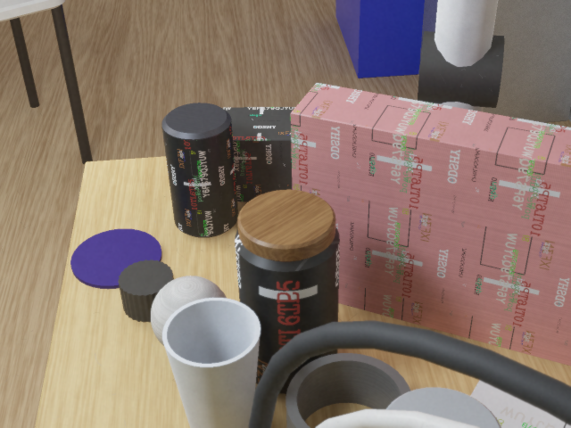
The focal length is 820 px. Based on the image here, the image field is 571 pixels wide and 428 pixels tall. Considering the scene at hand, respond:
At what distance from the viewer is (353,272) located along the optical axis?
71.3 centimetres

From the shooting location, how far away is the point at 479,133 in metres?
0.612

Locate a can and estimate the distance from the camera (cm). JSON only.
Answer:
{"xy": [201, 168], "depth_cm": 77.1}

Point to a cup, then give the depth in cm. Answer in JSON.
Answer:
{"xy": [211, 343], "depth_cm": 62.4}

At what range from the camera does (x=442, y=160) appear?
61.3 cm

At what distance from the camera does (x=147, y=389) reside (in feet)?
2.185

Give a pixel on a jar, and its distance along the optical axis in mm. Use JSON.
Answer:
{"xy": [287, 268], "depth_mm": 575}

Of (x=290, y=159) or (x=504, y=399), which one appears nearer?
(x=504, y=399)

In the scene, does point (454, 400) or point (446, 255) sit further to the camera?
point (446, 255)

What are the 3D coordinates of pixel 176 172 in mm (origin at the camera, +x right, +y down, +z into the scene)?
(-104, -40, 782)

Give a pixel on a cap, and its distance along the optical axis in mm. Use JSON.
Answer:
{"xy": [143, 287], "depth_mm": 718}

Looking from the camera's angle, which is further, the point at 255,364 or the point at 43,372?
the point at 43,372

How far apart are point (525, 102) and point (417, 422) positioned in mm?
1973

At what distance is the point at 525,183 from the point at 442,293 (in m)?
0.134

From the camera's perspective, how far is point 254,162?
842 millimetres

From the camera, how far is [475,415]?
0.506 meters

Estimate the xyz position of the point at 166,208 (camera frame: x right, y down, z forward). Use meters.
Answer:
(-0.126, -0.006, 0.868)

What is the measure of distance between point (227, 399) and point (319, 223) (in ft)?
0.460

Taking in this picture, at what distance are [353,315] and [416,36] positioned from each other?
1829 mm

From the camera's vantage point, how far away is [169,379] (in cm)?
67.4

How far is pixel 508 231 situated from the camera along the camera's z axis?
62.5 centimetres
